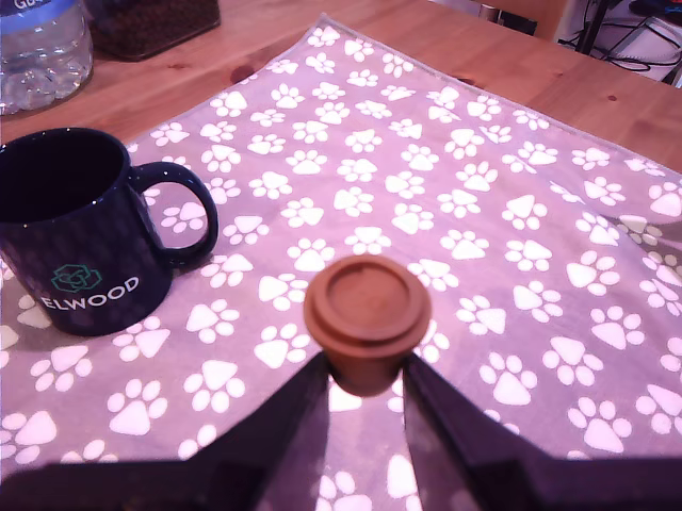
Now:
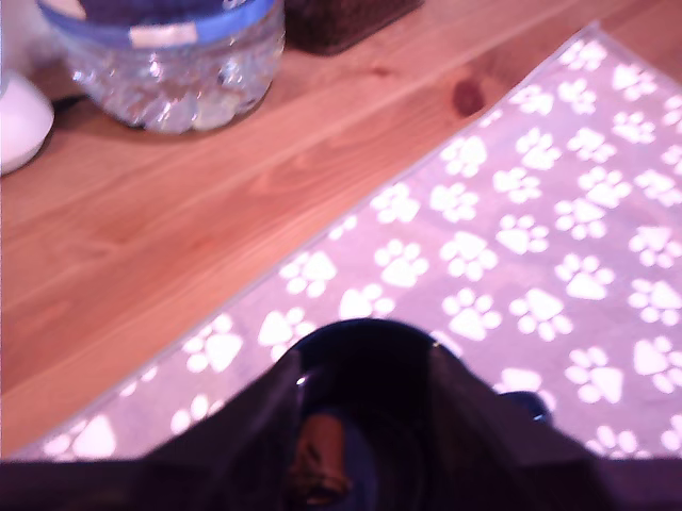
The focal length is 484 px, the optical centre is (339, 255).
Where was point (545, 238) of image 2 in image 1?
[283, 144]
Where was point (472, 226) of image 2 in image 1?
[230, 143]
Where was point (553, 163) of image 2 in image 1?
[298, 104]
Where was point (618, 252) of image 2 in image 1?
[336, 147]
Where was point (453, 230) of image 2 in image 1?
[212, 145]
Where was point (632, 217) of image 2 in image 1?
[349, 127]
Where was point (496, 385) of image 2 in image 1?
[226, 228]
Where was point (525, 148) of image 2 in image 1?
[278, 97]
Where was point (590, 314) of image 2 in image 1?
[307, 181]
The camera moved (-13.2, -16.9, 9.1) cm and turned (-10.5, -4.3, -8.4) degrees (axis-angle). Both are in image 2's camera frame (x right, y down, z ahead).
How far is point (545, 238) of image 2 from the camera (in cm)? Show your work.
In image 1: (283, 144)
Lens distortion: small
With the camera's turn undone = (283, 144) rotated by (10.5, 4.3, 8.4) degrees = (342, 42)
Shift in x = 342 - 545 = -203 px
Pixels from centre = 342 - 339 = 3 px
Depth = (focal length · move right - pixels from centre · move ahead) / shift = (484 · (-13.2) - 3 · 9.1) / (-203) = (-6388.8 - 27.3) / (-203) = -6416.1 / (-203) = 31.6 cm
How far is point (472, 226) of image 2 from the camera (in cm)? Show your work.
In image 1: (230, 143)
Lens distortion: small
With the camera's turn undone = (230, 143) rotated by (10.5, 4.3, 8.4) degrees = (287, 33)
Shift in y = 33 - 226 = -193 px
Pixels from centre = 33 - 255 = -222 px
Depth = (focal length · move down - pixels from centre · move ahead) / shift = (484 · (-16.9) - (-222) · 9.1) / (-193) = (-8179.6 - (-2020.2)) / (-193) = -6159.4 / (-193) = 31.9 cm
